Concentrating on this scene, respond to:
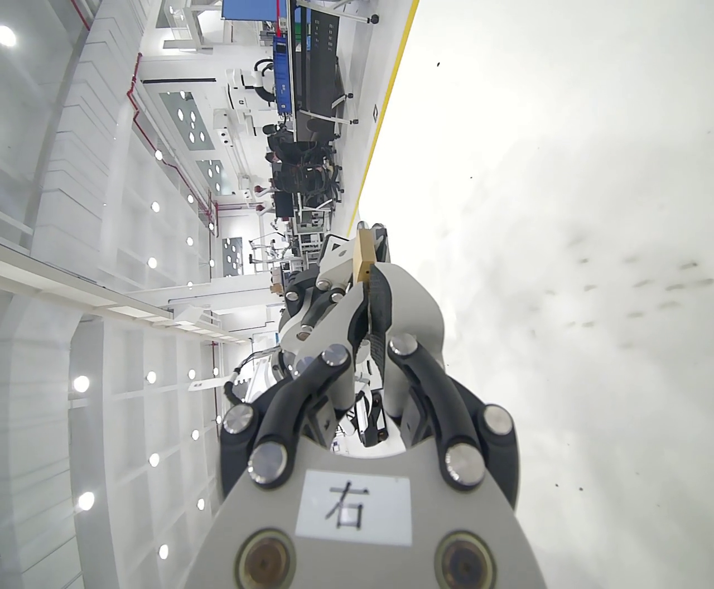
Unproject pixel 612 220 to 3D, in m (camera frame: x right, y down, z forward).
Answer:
(0.144, -0.034, 0.144)

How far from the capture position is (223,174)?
5.87 m

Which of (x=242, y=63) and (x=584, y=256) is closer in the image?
(x=584, y=256)

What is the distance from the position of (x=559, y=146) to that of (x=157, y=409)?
5422mm

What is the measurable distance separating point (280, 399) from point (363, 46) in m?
3.30

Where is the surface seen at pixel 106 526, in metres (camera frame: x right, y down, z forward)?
(-2.838, 2.791, 2.592)

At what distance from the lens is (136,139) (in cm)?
399.9

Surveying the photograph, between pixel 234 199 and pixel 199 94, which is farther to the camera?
pixel 234 199

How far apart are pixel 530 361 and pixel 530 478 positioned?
0.391ft

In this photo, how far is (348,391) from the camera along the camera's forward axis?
8.7 cm

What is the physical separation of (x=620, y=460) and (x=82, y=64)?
5.02 m

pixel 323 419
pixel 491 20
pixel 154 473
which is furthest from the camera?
pixel 154 473

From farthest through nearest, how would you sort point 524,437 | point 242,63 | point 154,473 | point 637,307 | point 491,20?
1. point 242,63
2. point 154,473
3. point 524,437
4. point 491,20
5. point 637,307

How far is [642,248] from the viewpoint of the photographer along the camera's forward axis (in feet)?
0.43

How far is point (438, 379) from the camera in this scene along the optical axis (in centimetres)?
7.6

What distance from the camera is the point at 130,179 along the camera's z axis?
381.7cm

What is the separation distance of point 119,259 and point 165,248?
122.8 centimetres

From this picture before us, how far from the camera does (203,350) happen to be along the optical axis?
558.6 cm

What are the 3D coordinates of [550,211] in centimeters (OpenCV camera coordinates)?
(13.4, -4.8, 18.1)

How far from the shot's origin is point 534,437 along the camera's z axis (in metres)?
0.22

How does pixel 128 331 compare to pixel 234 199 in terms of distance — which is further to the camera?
pixel 234 199

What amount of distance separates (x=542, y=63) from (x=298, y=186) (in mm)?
4428

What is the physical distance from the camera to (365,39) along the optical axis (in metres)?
2.41
